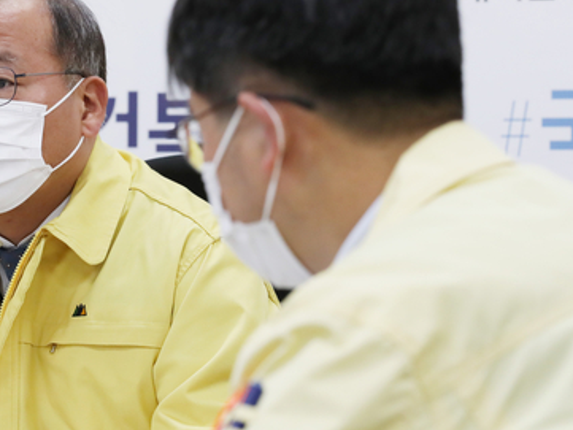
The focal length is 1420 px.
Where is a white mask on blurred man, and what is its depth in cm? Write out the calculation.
Location: (262, 230)
Opposite edges: (230, 118), (275, 286)
Apparent size = sqrt((275 - 230)^2 + (286 - 118)^2) = 174 px
True size ≈ 11.5 cm
Distance = focal length * true size / apparent size = 1420 * 11.5 / 174 = 93.9 cm
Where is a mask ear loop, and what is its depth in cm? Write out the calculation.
Location: (278, 159)
Opposite edges: (269, 102), (269, 218)
Apparent size = 218 - 102 = 116 px
True size ≈ 7.2 cm
Distance = focal length * true size / apparent size = 1420 * 7.2 / 116 = 88.1 cm
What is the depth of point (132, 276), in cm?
126.5
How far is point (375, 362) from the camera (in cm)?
73.9
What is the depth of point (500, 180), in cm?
83.2
